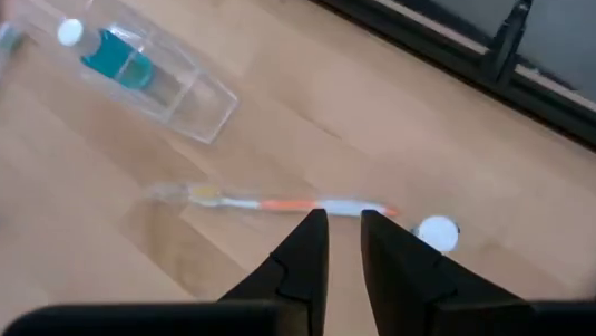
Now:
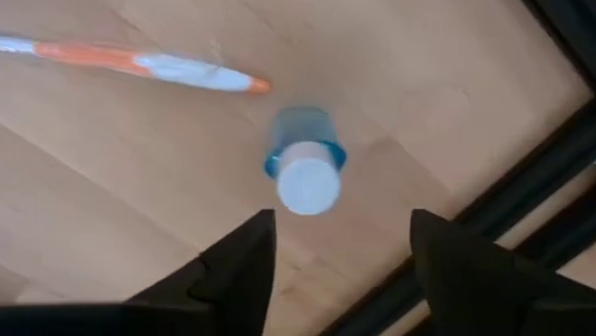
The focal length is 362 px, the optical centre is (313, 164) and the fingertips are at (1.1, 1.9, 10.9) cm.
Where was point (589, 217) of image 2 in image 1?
out of view
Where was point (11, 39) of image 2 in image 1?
[245, 201]
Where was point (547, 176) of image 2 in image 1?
out of view
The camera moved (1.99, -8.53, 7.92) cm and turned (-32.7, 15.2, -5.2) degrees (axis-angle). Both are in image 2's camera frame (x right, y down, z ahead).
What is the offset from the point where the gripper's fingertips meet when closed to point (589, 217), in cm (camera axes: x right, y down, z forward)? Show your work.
Match in image 1: out of view, so can't triangulate
Estimated depth ~ 23.1 cm
Right of the camera ~ 17.8 cm
Down from the camera ~ 3.4 cm
From the fingertips = (right, down, depth) - fingertips = (17.8, 3.4, 23.1) - (1.1, 1.9, 10.9) = (16.7, 1.5, 12.2) cm
Would the fingertips close on that exact spot? no
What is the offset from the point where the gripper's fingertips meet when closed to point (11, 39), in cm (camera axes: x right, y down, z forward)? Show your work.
Match in image 1: (245, 201)
Lens distortion: small
Corrected for the turn = (245, 201) rotated by (32.7, -15.2, 5.2) degrees = (126, -42)
Parallax in x = 126 - 11 = 115 px
Pixels from centre = 126 - 313 = -187 px
Depth = (focal length * move right - pixels from centre * move ahead) / parallax = (362 * 1.99 - (-187) * 7.92) / 115 = (720.38 - (-1481.04)) / 115 = 2201.42 / 115 = 19.1 cm
Right of the camera ~ -16.1 cm
Down from the camera ~ -6.6 cm
From the fingertips = (right, down, depth) - fingertips = (-16.1, -6.6, 19.1) - (1.1, 1.9, 10.9) = (-17.2, -8.5, 8.2) cm
Would the fingertips close on that exact spot? no
